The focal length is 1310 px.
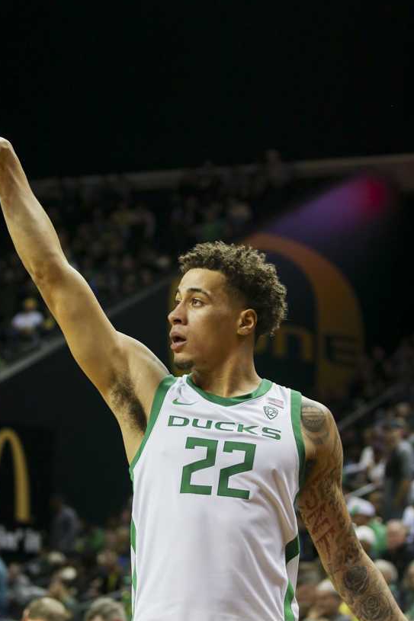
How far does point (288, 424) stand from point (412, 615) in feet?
20.9

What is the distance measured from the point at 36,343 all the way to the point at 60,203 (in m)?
5.44

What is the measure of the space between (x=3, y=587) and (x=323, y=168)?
11705 mm

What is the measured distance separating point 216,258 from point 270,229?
18606 mm

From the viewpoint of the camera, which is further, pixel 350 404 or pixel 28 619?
pixel 350 404

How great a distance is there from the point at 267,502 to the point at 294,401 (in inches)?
15.5

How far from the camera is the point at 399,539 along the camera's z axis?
11467mm

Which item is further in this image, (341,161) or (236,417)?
(341,161)

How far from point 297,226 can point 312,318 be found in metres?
1.64

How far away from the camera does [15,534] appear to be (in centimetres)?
1930

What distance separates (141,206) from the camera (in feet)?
81.0

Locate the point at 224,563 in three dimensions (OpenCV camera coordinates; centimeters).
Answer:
(4, 64, 328)

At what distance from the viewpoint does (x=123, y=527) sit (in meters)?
17.4

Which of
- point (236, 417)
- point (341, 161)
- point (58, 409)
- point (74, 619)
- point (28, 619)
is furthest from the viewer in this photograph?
point (341, 161)

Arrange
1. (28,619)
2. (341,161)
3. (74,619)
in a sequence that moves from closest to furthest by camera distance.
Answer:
(28,619)
(74,619)
(341,161)

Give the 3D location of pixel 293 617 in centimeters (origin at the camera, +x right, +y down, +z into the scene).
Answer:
(23, 81, 343)

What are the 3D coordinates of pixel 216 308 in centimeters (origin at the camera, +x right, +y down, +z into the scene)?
(3, 0, 369)

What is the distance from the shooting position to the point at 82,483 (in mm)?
20564

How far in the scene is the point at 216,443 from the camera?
3.42 m

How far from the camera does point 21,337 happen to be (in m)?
20.5

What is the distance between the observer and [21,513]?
19.5m

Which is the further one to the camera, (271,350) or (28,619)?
(271,350)

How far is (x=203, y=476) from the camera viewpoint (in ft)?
11.1
